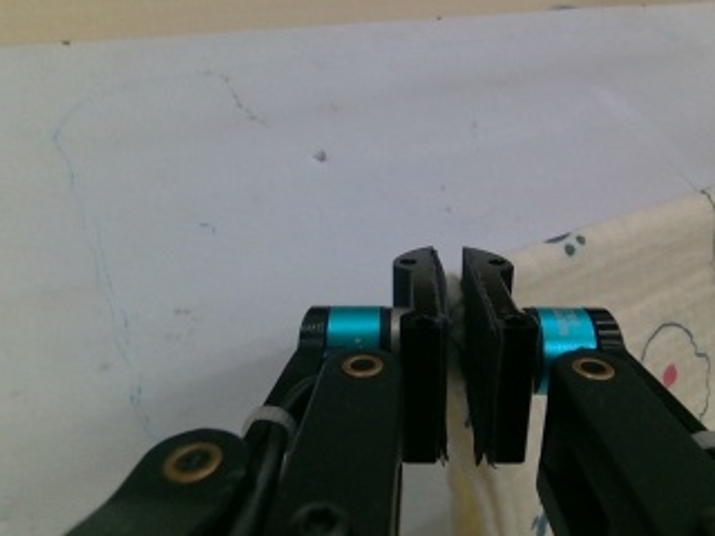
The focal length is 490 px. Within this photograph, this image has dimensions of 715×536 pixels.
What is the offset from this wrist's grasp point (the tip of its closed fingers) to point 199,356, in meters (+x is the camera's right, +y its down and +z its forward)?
(-0.068, 0.020, 0.041)

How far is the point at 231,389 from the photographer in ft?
0.49

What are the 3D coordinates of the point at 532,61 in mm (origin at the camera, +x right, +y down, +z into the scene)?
(107, -126, 287)

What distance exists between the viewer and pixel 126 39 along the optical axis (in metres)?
0.23

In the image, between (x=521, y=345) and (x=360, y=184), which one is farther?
(x=360, y=184)

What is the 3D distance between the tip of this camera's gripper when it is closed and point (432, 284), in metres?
0.02

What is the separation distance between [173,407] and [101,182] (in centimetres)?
9.1

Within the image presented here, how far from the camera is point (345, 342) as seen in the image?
0.08 m

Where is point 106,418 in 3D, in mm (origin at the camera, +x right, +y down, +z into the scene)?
(-69, 42, 140)

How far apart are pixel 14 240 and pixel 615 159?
0.871 ft

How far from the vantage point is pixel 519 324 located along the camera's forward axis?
0.08 metres

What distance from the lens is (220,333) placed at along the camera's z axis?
15.9cm

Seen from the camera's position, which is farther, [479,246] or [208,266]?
[479,246]

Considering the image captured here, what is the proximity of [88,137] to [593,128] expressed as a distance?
0.24m

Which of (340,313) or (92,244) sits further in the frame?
(92,244)

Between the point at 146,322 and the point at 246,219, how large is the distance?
5.1 centimetres

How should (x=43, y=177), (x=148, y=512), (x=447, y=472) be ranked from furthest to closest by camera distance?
(x=43, y=177)
(x=447, y=472)
(x=148, y=512)

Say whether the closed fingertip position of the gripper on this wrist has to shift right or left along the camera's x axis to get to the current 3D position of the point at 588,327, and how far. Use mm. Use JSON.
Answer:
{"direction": "right", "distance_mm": 20}

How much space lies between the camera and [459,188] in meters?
0.21

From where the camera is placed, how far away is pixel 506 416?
8.1 centimetres

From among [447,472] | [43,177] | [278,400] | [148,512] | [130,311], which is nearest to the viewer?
[148,512]

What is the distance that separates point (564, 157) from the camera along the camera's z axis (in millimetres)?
240

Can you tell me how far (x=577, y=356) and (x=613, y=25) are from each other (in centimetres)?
36.0

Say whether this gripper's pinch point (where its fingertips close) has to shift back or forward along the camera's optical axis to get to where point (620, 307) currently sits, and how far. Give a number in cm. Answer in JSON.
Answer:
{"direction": "forward", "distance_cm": 5.2}

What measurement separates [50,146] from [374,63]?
0.15 m

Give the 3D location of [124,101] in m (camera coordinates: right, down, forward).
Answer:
(-0.096, -0.069, 0.208)

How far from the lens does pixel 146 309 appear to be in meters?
0.16
